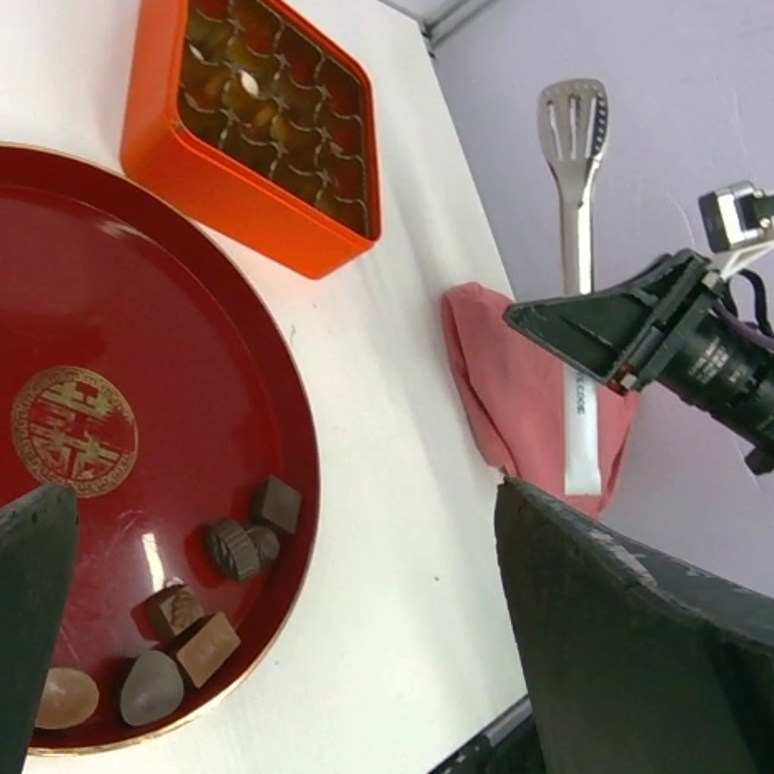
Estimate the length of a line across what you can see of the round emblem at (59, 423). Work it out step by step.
Real size ≈ 6.7 cm
Endpoints: (14, 407), (136, 452)
Size in the image = √((136 - 14)² + (452 - 407)²) = 130 px
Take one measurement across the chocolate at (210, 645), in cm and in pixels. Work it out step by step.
Real size ≈ 3.3 cm
Endpoints: (185, 671), (231, 625)
Size in the image = √((231 - 185)² + (671 - 625)²) = 65 px
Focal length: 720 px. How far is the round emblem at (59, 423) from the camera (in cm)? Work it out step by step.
Distance from the camera = focal length · real size / size in the image = 720 · 6.7 / 130 = 37.1 cm
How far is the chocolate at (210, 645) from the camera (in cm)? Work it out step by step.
Distance from the camera = focal length · real size / size in the image = 720 · 3.3 / 65 = 36.6 cm
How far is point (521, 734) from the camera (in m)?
0.532
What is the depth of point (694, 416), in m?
0.753
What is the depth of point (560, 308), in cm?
48.4
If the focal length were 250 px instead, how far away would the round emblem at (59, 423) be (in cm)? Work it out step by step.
Distance from the camera = focal length · real size / size in the image = 250 · 6.7 / 130 = 12.9 cm
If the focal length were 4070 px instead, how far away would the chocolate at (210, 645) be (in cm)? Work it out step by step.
Distance from the camera = focal length · real size / size in the image = 4070 · 3.3 / 65 = 206.6 cm
